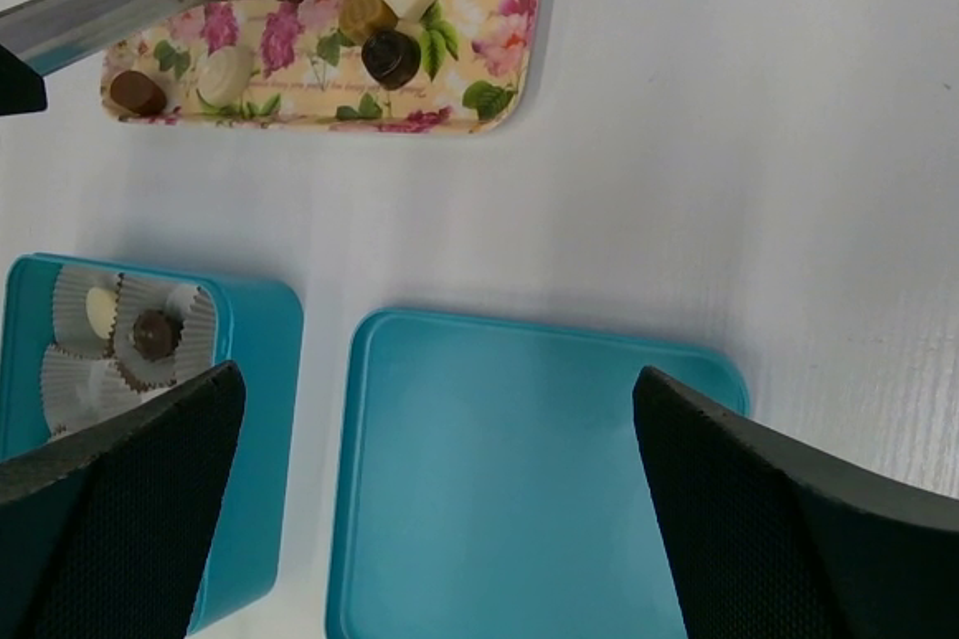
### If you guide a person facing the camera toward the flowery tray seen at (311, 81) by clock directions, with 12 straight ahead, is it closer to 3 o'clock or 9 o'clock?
3 o'clock

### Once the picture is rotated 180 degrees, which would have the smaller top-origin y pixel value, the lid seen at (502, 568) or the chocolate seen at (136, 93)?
the lid

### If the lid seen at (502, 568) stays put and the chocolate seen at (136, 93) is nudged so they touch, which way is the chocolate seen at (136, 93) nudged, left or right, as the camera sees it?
right

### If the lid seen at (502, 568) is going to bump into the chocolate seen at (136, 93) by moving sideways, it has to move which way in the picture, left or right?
left

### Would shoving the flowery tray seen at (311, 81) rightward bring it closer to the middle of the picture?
yes

